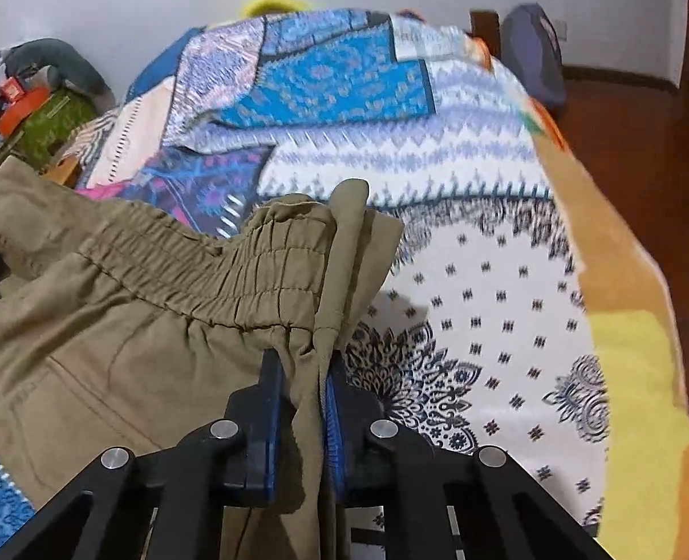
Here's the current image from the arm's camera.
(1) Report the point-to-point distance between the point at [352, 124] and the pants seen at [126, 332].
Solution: 27.1 cm
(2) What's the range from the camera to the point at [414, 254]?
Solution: 22.5 cm
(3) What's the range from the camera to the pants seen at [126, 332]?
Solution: 13.4 cm
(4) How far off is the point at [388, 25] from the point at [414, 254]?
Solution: 40.6 cm
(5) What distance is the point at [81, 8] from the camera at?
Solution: 87.4 cm
